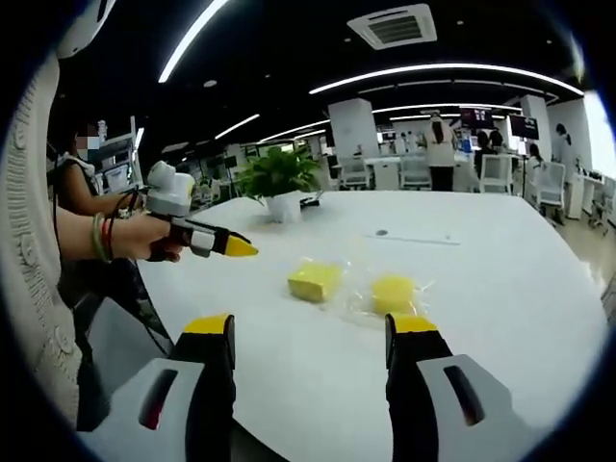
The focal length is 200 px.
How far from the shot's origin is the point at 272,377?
231 mm

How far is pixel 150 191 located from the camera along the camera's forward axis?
0.727 ft

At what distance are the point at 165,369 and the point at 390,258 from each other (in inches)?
19.62

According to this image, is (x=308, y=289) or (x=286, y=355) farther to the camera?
(x=308, y=289)

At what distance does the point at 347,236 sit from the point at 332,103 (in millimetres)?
5644

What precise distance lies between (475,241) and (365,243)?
34.0 centimetres

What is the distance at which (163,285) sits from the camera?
1.729 feet

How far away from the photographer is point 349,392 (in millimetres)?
192

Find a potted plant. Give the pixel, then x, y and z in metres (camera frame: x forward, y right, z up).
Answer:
(279, 178), at (0.786, -0.118, 0.195)

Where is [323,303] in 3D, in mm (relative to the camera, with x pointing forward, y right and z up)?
(374, 28, -147)

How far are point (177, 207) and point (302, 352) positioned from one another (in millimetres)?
284

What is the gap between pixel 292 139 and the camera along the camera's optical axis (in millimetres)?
5689

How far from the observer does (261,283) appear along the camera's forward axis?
479mm

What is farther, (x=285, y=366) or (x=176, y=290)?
(x=176, y=290)

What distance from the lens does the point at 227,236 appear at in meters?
0.286

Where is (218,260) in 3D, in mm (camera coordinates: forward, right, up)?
(652, -314, -113)

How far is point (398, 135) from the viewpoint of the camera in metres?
5.120

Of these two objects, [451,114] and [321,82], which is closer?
[321,82]
